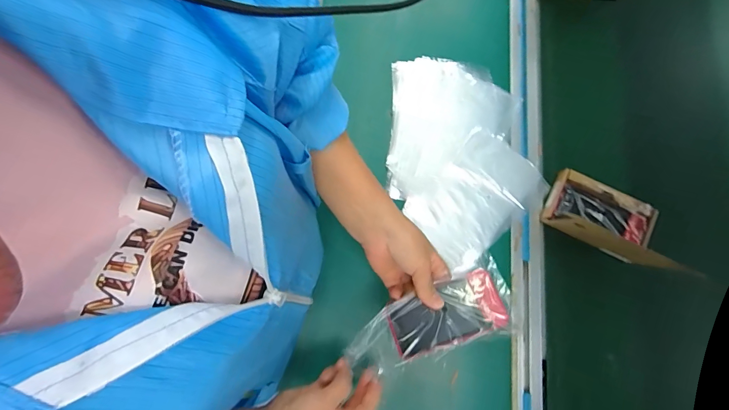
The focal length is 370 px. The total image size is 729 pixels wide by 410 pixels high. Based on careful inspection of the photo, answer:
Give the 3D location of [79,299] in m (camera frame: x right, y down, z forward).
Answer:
(-0.127, 0.042, 0.165)

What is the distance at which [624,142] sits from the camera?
69.1cm

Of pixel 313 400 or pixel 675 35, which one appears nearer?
pixel 313 400

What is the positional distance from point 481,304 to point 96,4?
0.375m

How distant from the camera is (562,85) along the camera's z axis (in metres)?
0.662

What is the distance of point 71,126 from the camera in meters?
0.156

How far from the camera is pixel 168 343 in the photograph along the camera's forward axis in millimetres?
175

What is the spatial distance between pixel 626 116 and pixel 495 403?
21.60 inches

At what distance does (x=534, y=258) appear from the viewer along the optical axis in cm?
53.7

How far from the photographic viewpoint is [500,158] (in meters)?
0.540

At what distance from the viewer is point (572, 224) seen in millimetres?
447

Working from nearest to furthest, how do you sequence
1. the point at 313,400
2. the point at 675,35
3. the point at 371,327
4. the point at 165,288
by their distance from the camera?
the point at 165,288 < the point at 313,400 < the point at 371,327 < the point at 675,35

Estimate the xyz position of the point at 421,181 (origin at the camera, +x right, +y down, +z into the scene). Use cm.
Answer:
(8.3, -3.3, 53.8)

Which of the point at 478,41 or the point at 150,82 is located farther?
the point at 478,41

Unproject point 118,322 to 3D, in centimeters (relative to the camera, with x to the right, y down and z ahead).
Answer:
(-11.0, 5.2, 16.5)

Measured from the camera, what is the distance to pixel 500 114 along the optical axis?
0.555 metres

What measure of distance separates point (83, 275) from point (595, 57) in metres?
0.755

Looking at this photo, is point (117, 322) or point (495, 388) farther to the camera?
point (495, 388)

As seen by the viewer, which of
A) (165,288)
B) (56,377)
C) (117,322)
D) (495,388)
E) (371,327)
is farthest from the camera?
(495,388)

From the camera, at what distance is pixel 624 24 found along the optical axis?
61.9 centimetres

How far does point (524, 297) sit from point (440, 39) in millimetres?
461

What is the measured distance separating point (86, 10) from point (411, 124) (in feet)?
1.466

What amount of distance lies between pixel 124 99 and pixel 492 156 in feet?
1.576
